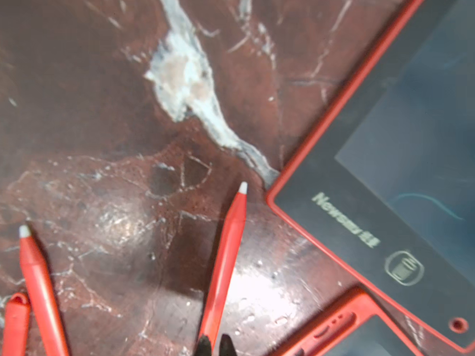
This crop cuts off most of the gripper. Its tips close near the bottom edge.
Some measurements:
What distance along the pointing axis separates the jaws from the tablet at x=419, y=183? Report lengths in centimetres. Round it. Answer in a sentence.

Along the gripper's pointing direction, the tablet at x=419, y=183 lies ahead of the fingertips by 3 cm.

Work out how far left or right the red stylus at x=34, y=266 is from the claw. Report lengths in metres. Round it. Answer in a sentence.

The arm's lateral step to align the jaws with the red stylus at x=34, y=266 is 0.07 m left.

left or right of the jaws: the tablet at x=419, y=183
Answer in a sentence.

In this image, the tablet at x=419, y=183 sits on the gripper's right.

